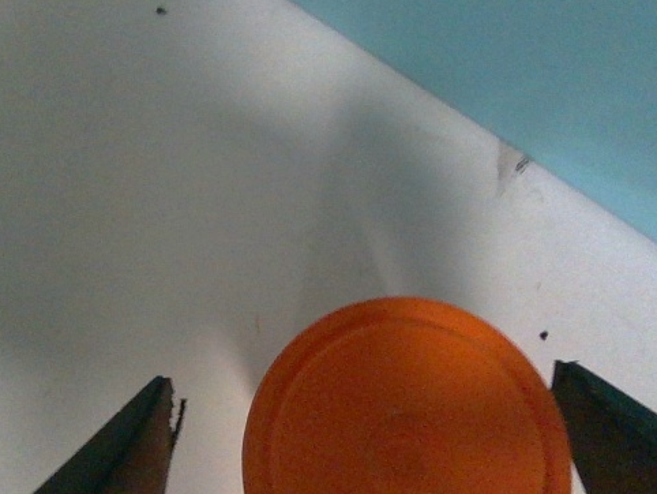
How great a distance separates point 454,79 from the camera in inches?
6.52

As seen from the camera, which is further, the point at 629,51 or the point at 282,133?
the point at 282,133

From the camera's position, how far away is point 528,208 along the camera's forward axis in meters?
0.178

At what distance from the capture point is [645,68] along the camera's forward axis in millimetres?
122

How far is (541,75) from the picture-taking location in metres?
0.143

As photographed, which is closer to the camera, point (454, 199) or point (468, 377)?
point (468, 377)

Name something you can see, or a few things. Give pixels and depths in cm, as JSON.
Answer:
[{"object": "round cylinder", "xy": [408, 445], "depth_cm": 7.9}]

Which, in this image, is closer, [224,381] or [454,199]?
[224,381]

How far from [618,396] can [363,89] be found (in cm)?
12.8

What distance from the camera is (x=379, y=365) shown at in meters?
0.082

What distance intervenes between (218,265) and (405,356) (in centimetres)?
9.2

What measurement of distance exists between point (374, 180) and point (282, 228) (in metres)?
0.033

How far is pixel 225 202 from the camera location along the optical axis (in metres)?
0.168

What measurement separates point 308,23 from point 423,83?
1.82 inches

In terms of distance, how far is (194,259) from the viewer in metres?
0.162

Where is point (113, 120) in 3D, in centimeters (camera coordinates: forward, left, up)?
(17.3, 7.0, 4.1)

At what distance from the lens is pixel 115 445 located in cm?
7.6

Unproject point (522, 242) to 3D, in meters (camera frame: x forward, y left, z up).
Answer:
(0.175, -0.061, 0.001)
